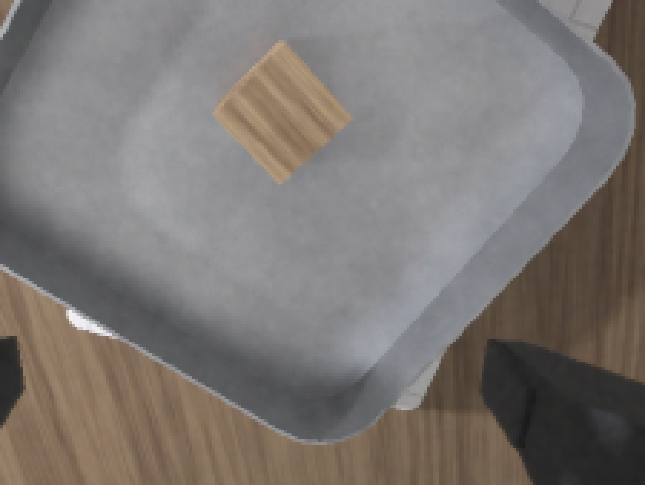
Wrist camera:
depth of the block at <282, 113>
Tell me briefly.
30.2 centimeters.

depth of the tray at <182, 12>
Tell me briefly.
32.5 centimeters.

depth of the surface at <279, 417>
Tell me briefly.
38.8 centimeters.

